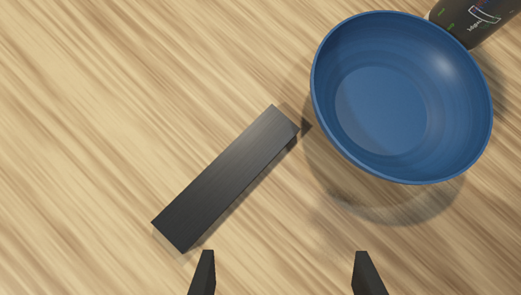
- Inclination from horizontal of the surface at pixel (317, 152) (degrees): 0 deg
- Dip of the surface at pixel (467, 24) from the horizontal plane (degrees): 90 deg
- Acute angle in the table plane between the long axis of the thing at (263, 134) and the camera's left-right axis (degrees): 48 deg
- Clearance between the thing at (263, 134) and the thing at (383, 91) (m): 0.017 metres
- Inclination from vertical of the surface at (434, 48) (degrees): 32 deg
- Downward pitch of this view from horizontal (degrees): 71 deg
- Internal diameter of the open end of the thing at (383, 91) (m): 0.147 metres
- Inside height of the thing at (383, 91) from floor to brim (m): 0.037 metres
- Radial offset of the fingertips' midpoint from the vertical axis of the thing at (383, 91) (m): 0.168 metres
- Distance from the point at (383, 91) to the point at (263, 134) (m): 0.122 metres
